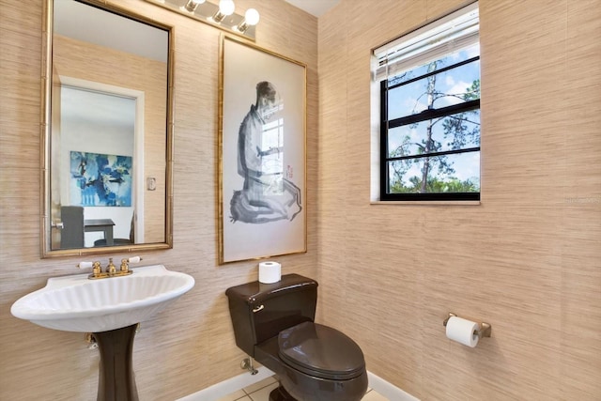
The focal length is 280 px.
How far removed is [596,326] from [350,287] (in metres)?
1.17

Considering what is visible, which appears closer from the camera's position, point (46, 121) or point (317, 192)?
point (46, 121)

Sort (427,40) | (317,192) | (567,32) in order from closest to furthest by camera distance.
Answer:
(567,32), (427,40), (317,192)

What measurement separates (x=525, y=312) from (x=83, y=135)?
214 centimetres

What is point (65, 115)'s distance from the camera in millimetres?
1301

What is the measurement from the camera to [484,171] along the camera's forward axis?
1299 millimetres

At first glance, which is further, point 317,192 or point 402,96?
point 317,192

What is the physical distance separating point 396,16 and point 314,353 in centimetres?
191

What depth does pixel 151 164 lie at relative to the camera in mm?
1505

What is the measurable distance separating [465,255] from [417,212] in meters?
0.31

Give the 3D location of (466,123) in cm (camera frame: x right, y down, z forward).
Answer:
(88, -41, 149)

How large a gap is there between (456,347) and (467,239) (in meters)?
0.53

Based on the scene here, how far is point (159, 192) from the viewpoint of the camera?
152cm

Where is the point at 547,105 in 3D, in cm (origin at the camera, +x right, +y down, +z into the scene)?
(99, -38, 112)

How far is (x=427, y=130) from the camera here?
65.7 inches

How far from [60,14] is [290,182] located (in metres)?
1.45

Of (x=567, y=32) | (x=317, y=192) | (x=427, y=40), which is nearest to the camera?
(x=567, y=32)

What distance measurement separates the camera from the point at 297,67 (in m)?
2.03

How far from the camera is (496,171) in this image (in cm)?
126

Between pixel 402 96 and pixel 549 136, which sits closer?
pixel 549 136

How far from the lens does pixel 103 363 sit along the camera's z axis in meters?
1.17

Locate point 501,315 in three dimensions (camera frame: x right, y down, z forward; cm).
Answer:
(89, 51, 124)

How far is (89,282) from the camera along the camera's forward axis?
48.4 inches
